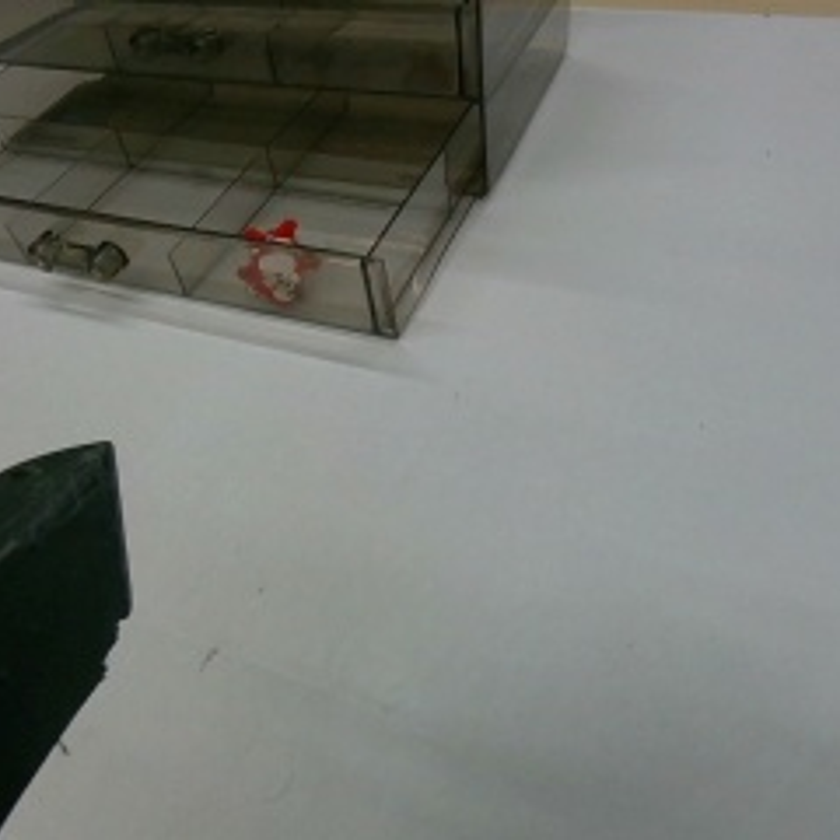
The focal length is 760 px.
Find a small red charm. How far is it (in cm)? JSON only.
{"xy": [274, 271], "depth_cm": 23.1}
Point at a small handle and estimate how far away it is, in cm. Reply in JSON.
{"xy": [96, 260], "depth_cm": 24.9}
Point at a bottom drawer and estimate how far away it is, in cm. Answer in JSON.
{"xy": [264, 201], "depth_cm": 29.2}
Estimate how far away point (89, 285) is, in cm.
27.1
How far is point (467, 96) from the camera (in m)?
0.26
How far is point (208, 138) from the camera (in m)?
0.33
